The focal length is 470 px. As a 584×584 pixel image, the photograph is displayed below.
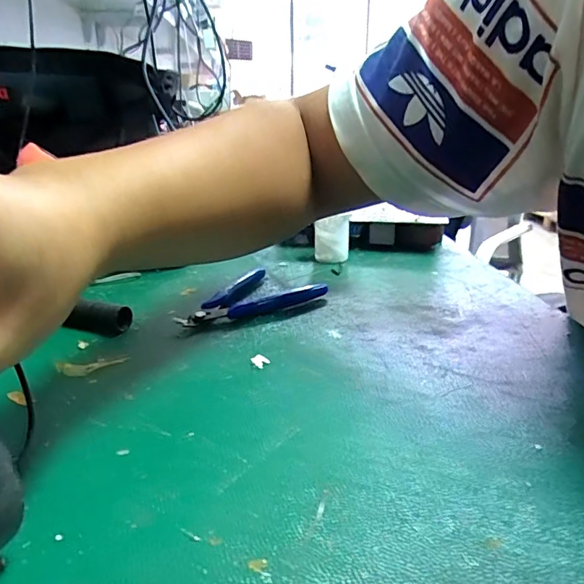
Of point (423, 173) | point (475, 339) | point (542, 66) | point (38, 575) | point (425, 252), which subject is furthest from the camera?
point (425, 252)

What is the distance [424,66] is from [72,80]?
550 mm

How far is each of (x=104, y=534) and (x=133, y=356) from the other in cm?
14.0

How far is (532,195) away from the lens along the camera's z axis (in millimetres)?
294

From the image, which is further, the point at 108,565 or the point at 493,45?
the point at 493,45

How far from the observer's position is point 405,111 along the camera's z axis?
0.925ft

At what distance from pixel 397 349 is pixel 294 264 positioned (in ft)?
0.65

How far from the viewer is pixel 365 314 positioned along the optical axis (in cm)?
37.0

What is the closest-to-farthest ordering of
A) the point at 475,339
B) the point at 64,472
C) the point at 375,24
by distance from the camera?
the point at 64,472 < the point at 475,339 < the point at 375,24

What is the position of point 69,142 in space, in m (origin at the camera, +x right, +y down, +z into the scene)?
(-0.355, -0.237, 0.754)

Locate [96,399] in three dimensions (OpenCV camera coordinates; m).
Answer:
(-0.109, 0.060, 0.266)

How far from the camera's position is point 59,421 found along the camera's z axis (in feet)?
0.81

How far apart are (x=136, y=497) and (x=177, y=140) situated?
18.8cm

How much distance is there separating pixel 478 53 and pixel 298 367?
203 mm

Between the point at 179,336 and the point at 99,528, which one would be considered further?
the point at 179,336

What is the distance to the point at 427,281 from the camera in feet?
1.45

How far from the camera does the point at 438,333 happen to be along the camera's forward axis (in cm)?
33.7

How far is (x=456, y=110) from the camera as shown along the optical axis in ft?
0.88

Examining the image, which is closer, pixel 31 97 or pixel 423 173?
pixel 423 173

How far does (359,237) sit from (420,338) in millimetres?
219

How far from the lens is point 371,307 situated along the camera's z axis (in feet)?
1.25

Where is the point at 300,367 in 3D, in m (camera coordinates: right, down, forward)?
(0.005, 0.047, 0.296)

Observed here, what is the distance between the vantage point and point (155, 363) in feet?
0.99
